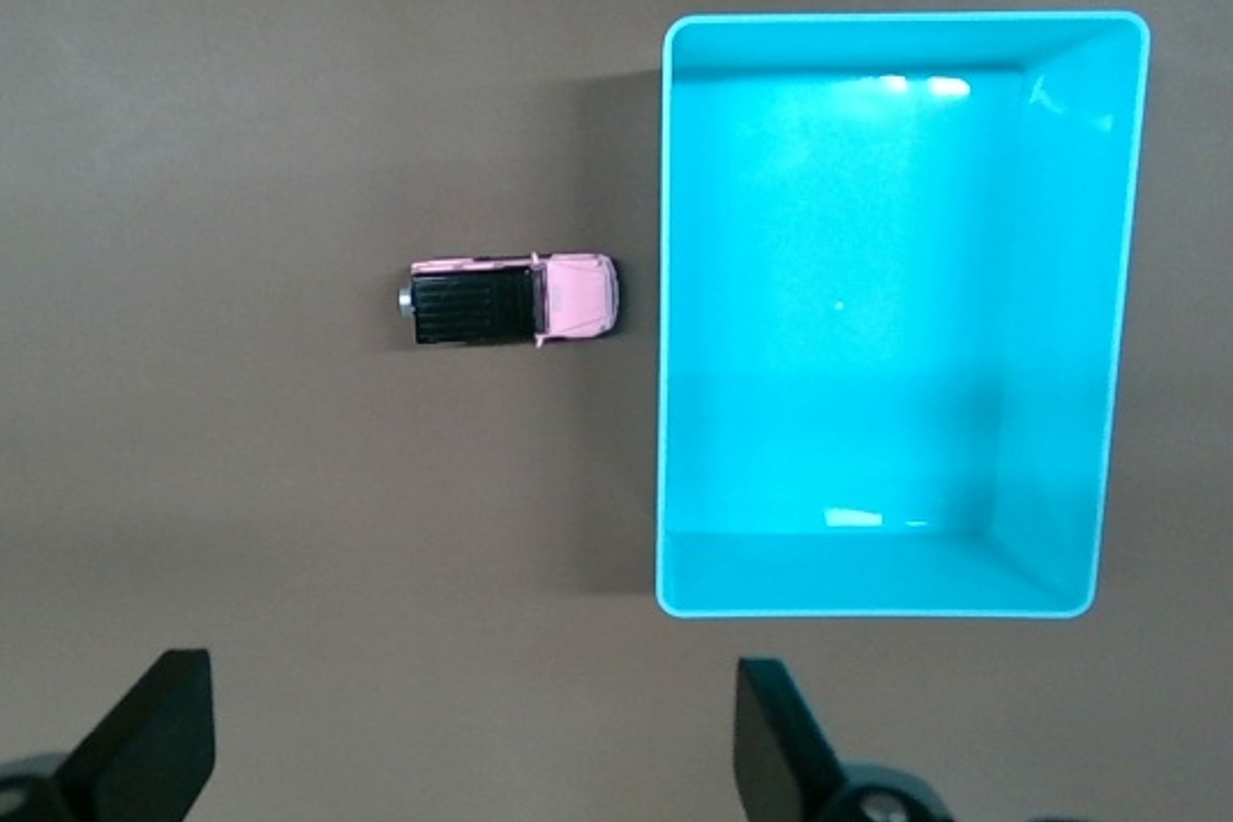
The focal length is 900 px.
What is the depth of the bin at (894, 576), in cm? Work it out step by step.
Physical span ≈ 25.0 cm
Edge pixels: (661, 312), (1123, 317)
Apparent span = sqrt((1123 - 661)^2 + (317 - 312)^2) = 462 px
Distance = focal length * physical span / apparent span = 900 * 25.0 / 462 = 48.7 cm
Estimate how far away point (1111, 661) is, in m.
0.596
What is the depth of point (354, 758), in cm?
62.7
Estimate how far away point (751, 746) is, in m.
0.136
